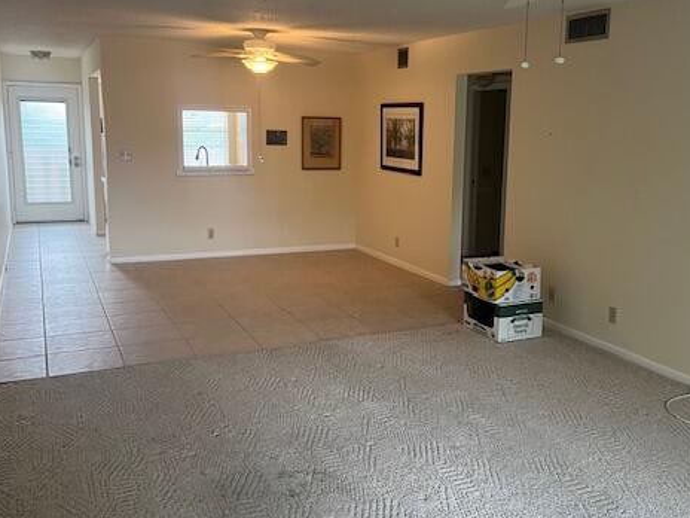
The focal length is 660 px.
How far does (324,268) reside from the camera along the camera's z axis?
291 inches

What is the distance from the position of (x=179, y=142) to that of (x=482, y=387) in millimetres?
4873

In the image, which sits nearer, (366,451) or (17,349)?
(366,451)

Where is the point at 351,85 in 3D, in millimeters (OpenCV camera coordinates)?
(89, -2179, 8203)

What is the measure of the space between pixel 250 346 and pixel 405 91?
357 centimetres

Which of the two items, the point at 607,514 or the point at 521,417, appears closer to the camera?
the point at 607,514

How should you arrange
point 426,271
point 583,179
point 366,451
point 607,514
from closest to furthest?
point 607,514 < point 366,451 < point 583,179 < point 426,271

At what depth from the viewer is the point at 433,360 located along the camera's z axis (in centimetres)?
448

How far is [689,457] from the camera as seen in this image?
3.14 meters

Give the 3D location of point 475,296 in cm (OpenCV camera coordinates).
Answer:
(101, 29, 503)

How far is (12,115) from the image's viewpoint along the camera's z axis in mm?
10209

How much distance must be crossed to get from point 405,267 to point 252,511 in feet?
15.7

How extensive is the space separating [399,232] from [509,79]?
7.06 feet

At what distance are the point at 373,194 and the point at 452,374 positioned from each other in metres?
4.04

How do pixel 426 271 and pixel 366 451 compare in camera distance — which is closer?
pixel 366 451

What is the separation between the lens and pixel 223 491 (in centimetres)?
294

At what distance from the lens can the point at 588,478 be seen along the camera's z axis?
2.98 m

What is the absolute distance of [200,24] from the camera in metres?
5.76

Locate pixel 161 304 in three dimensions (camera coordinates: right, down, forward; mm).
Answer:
(-1589, 390, 5891)

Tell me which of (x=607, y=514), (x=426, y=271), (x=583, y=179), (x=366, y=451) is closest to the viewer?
(x=607, y=514)

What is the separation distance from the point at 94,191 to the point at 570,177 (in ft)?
22.1

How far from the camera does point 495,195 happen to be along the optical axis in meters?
7.26

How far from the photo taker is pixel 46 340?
497 centimetres
